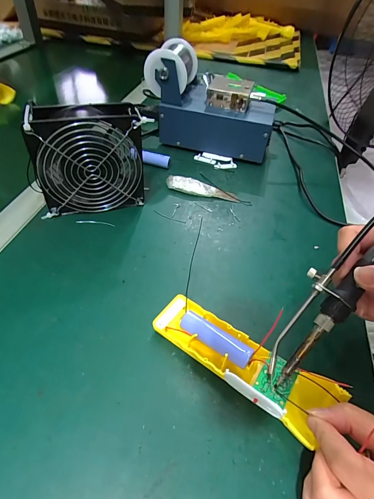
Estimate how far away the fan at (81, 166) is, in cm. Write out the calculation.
Opposite edges: (23, 116), (157, 116)
Actual size: about 16.2 cm
Apparent size = 157 - 23 = 134 px
Focal length: about 290 px
Depth = focal length * actual size / apparent size = 290 * 16.2 / 134 = 35.1 cm
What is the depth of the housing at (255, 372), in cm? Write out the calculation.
Opposite edges: (153, 319), (315, 445)
Actual size: about 17.3 cm
Apparent size = sqrt((315 - 153)^2 + (445 - 319)^2) = 205 px
Depth = focal length * actual size / apparent size = 290 * 17.3 / 205 = 24.5 cm
